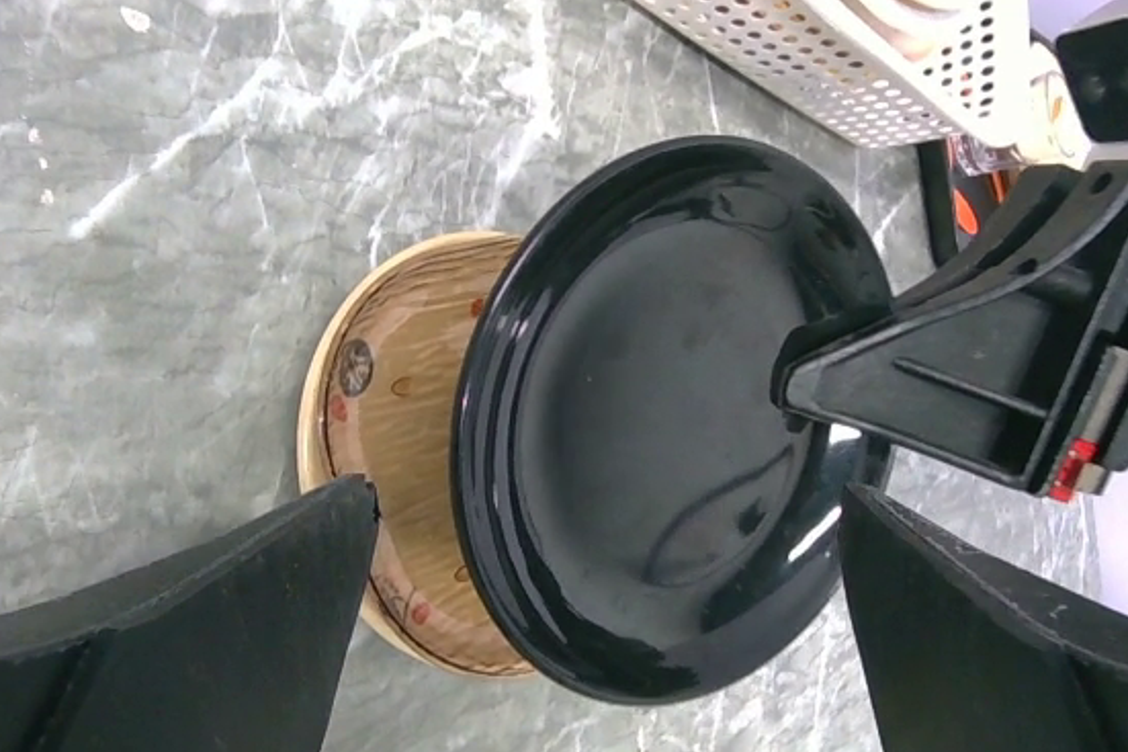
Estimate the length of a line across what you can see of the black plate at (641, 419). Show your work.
Physical span ~ 14.1 cm
Edges: (615, 702), (706, 138)
Span in the image = sqrt((706 - 615)**2 + (702 - 138)**2) = 571 px
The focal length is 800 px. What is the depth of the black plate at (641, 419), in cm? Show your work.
Distance = focal length * physical span / span in the image = 800 * 14.1 / 571 = 19.8 cm
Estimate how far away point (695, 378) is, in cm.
22.6
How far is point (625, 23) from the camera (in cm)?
36.6
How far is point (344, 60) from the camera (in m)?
0.27
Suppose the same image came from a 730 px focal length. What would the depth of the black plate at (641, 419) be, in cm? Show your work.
Distance = focal length * physical span / span in the image = 730 * 14.1 / 571 = 18.0 cm
